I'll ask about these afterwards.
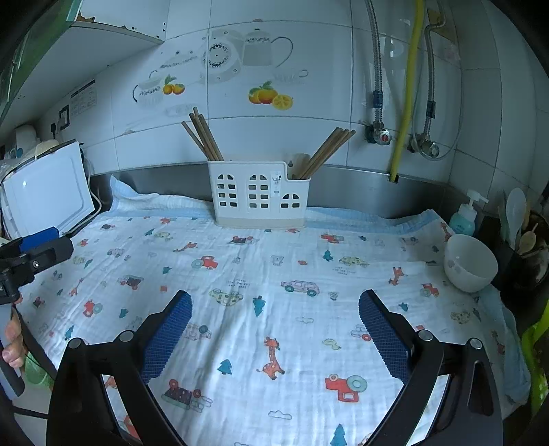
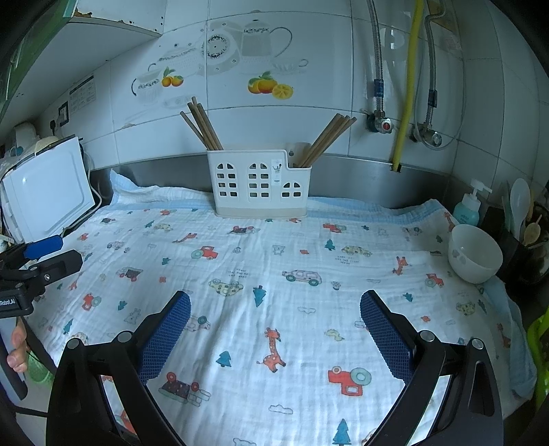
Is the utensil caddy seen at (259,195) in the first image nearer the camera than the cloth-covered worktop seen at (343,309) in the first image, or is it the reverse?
the cloth-covered worktop
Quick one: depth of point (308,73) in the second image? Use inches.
13.9 inches
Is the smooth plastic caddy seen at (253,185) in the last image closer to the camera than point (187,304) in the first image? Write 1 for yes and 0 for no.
0
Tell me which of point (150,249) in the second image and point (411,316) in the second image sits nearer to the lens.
point (411,316) in the second image
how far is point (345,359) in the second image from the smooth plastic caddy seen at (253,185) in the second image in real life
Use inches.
12.5 inches
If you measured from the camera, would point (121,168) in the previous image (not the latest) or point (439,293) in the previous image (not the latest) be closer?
point (439,293) in the previous image (not the latest)
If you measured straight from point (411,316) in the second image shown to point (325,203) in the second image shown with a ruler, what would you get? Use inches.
12.3 inches
